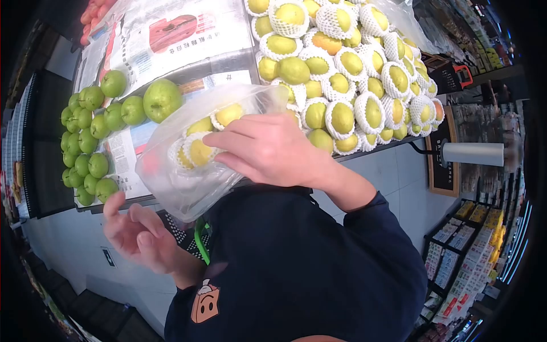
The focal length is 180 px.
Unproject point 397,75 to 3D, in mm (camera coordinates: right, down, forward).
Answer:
(310, -206, 302)

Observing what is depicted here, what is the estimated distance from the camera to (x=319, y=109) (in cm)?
38.7

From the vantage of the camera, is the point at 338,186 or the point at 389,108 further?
the point at 389,108

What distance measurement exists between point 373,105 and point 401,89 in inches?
3.65

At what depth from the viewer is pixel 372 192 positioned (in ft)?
0.950

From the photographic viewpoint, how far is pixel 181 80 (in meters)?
0.376

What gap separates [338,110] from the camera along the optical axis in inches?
14.18

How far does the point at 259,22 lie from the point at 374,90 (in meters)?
0.326

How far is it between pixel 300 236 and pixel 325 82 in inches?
13.04

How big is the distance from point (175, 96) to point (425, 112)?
0.689 meters

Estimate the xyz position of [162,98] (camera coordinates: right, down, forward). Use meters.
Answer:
(-0.223, -0.131, 0.305)

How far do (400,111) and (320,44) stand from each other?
0.272 meters

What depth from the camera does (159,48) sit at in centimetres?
31.3

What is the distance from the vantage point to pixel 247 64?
1.249 feet

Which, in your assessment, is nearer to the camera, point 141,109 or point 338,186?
point 338,186

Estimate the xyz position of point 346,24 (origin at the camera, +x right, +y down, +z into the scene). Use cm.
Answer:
(17.0, -30.0, 27.1)

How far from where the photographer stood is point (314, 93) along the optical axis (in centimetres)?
38.3

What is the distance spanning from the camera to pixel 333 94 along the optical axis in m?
0.369

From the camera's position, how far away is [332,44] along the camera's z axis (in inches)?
12.89

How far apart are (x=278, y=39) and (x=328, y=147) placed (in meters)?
0.269
